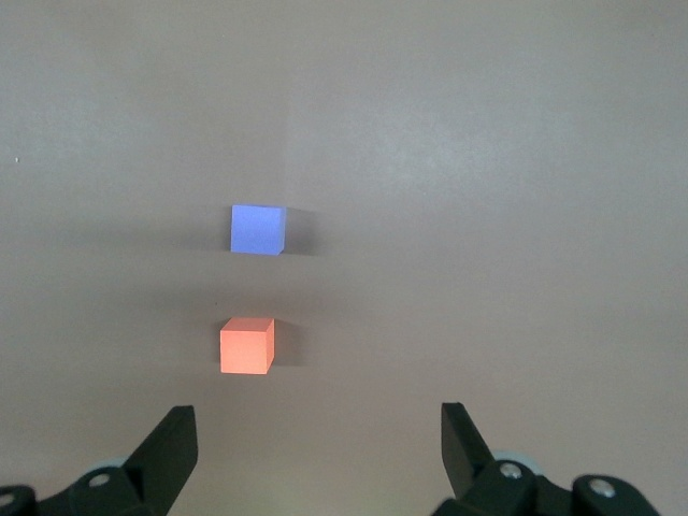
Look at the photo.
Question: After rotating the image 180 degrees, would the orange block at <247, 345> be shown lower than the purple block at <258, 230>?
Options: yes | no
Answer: no

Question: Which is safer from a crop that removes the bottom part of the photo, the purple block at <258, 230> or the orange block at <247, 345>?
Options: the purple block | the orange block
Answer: the purple block

